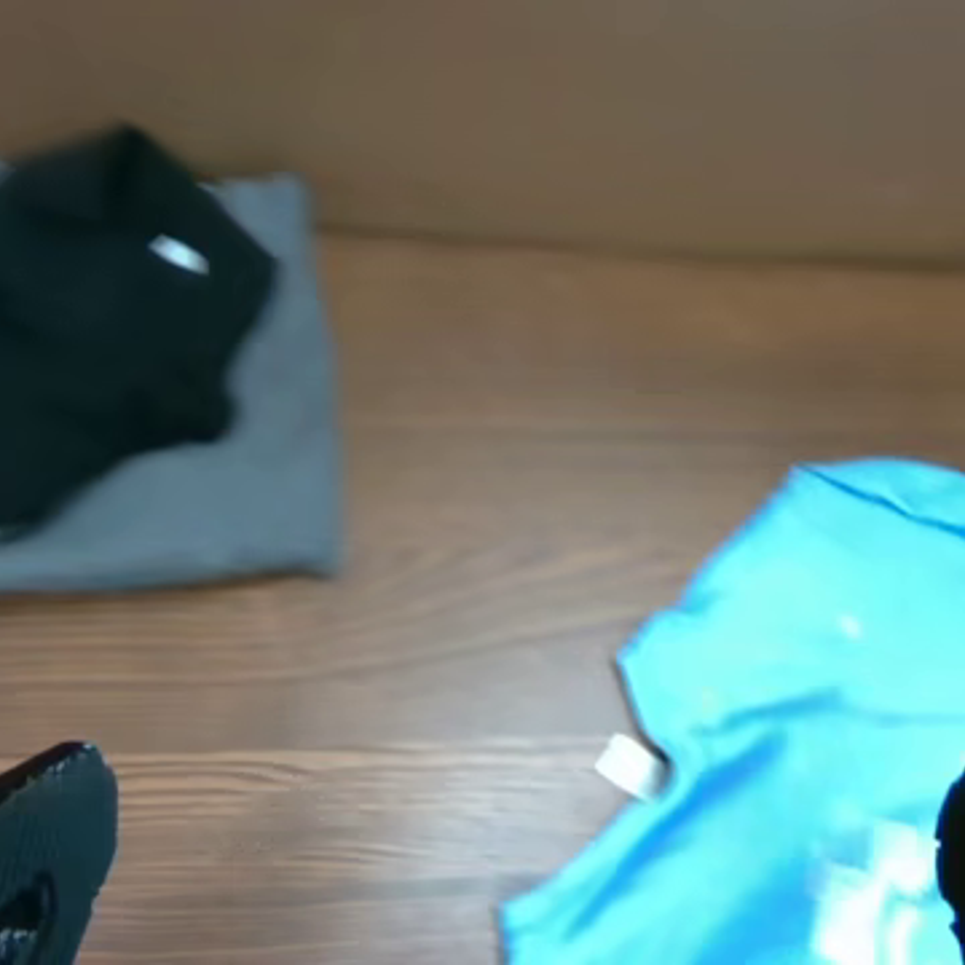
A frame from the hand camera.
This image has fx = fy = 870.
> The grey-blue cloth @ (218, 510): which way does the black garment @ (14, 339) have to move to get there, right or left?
Right
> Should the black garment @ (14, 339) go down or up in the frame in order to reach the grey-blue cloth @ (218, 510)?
Down
